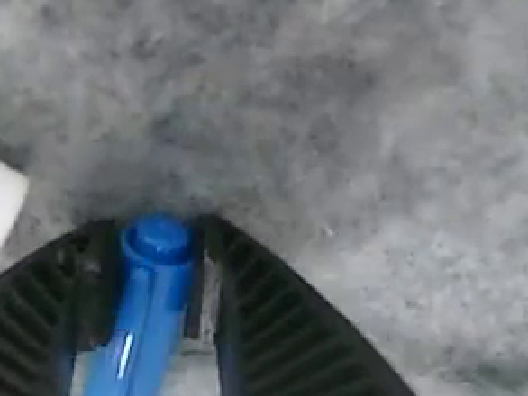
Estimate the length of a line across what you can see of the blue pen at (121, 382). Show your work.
True size ≈ 1.0 cm
Edges: (89, 374), (157, 391)
Size in pixels = sqrt((157 - 89)^2 + (391 - 374)^2) = 70 px
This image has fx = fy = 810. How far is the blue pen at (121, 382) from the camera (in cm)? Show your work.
Distance from the camera = focal length * true size / size in pixels = 810 * 1.0 / 70 = 11.6 cm
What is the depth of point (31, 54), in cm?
10.8
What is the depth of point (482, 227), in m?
0.11
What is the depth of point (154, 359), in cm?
11.5
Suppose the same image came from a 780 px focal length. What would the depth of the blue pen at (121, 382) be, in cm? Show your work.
Distance from the camera = focal length * true size / size in pixels = 780 * 1.0 / 70 = 11.1 cm
